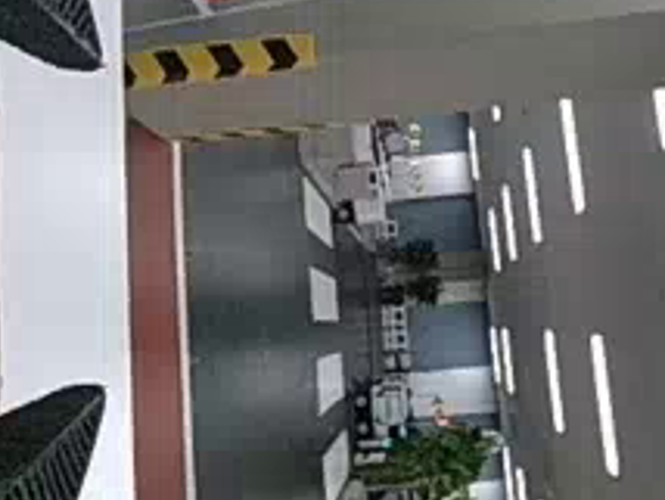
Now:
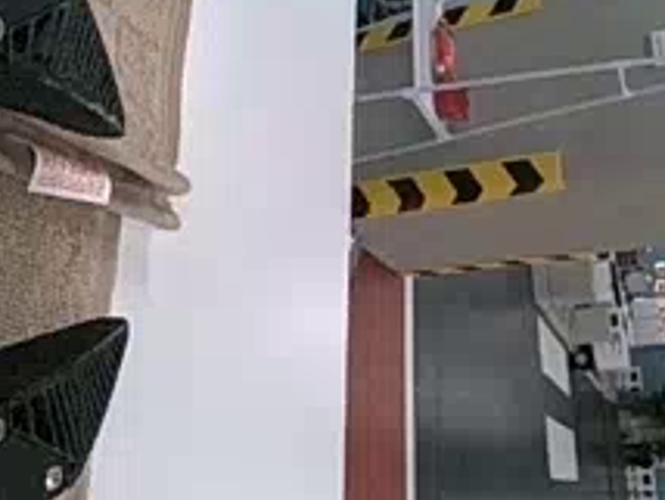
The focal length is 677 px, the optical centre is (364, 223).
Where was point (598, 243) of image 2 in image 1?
[351, 115]
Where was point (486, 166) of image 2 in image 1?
[246, 42]
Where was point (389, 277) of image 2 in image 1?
[157, 144]
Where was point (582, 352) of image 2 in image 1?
[344, 208]
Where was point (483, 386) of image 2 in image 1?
[251, 243]
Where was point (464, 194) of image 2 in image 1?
[226, 68]
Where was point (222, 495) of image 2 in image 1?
[54, 308]
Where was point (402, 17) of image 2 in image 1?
out of view
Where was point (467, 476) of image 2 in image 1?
[237, 323]
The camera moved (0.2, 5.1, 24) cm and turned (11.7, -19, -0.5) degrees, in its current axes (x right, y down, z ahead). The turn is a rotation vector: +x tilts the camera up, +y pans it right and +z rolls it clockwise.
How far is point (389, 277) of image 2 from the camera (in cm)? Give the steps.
Same point in image 1: (157, 144)
Lens distortion: small
Without the rotation = (157, 144) rotated by (-11.7, 19, 0.5) degrees = (389, 284)
Parallax in y = 284 - 277 = 7 px, too small to triangulate
Estimated depth ≈ 296.4 cm
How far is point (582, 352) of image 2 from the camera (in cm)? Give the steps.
Same point in image 1: (344, 208)
Lens distortion: small
Without the rotation = (344, 208) rotated by (-11.7, 19, 0.5) degrees = (577, 352)
Parallax in x = 577 - 582 = -5 px, too small to triangulate
Estimated depth ≈ 862.2 cm
